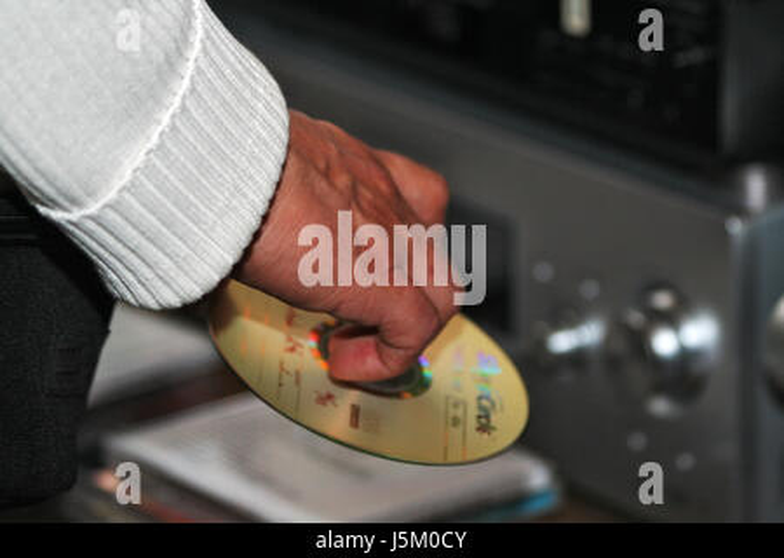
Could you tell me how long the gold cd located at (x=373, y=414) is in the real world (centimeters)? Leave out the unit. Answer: 11.0
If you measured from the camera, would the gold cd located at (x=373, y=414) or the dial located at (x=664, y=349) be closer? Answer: gold cd
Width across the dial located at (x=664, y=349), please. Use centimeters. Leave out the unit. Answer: 4.7
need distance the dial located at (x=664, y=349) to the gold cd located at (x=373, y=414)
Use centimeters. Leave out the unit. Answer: 23.5
